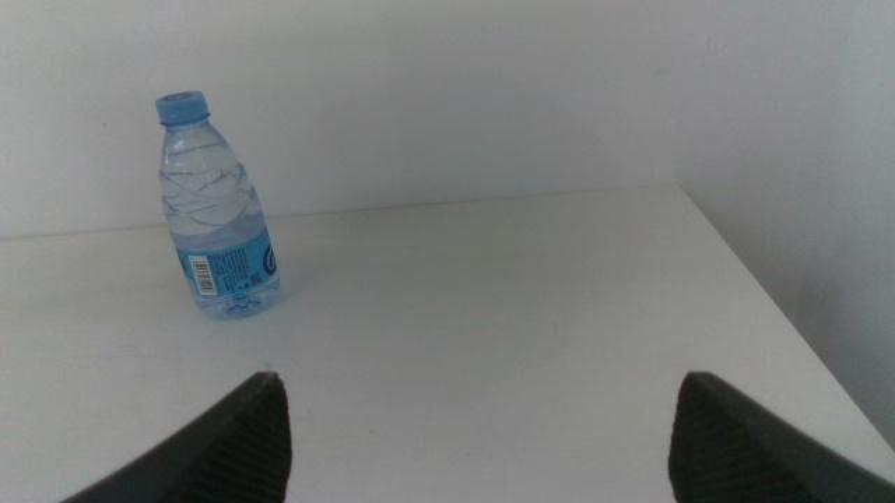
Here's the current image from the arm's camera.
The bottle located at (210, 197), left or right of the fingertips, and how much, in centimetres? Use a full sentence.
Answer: In the left-right direction, the bottle located at (210, 197) is displaced from the claw by 17.1 cm to the left.
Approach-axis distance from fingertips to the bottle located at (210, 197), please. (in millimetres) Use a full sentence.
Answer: Only counting the approach direction, the bottle located at (210, 197) is forward of the fingertip plane by 323 mm.
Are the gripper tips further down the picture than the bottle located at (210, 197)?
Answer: Yes.
